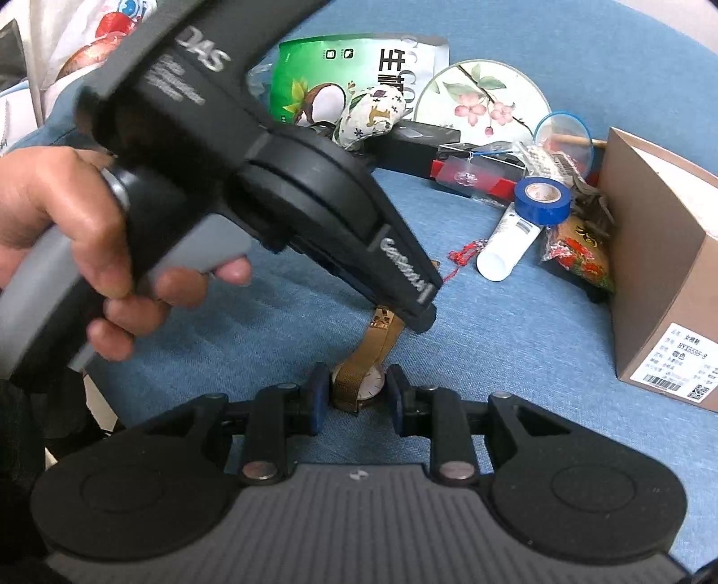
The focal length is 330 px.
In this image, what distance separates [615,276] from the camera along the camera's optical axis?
21.9cm

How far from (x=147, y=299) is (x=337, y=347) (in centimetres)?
11.1

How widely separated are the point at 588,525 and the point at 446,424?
4.4 cm

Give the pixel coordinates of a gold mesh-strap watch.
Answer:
(372, 381)

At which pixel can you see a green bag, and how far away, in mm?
[323, 80], 446 mm

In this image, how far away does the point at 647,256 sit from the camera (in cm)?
16.3

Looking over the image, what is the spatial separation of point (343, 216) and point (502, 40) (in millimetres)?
462

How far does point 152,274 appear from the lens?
0.10 m

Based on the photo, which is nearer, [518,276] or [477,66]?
[518,276]

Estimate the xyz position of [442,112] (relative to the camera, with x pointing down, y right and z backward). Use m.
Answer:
(-0.262, 0.113, -0.417)

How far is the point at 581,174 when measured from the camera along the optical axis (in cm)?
34.7

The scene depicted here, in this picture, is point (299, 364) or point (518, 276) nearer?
point (299, 364)

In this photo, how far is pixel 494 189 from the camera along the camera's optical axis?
314mm

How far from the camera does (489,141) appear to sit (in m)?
0.41

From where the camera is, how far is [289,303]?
0.21 meters

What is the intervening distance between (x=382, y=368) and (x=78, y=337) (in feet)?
0.46

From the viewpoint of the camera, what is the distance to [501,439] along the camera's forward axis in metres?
0.07

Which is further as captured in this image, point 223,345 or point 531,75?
point 531,75

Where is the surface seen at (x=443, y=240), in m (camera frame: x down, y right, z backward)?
(-0.047, 0.069, -0.279)
